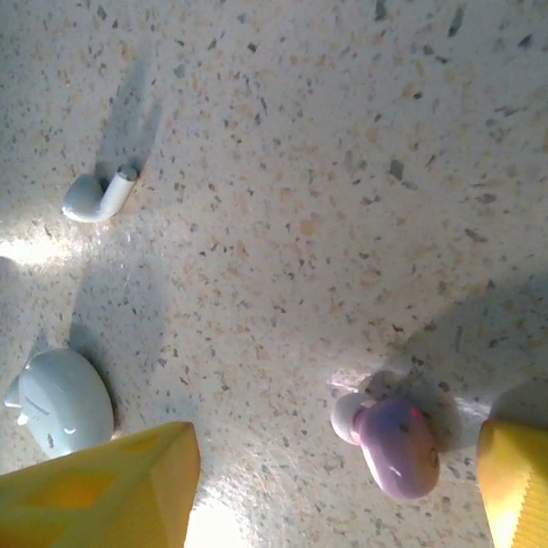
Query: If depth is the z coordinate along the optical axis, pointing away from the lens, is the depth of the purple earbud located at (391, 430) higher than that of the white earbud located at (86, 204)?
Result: No.
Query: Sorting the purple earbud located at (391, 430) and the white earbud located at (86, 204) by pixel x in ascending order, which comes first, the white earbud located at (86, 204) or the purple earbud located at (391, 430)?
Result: The white earbud.
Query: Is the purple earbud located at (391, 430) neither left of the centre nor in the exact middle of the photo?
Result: Yes.
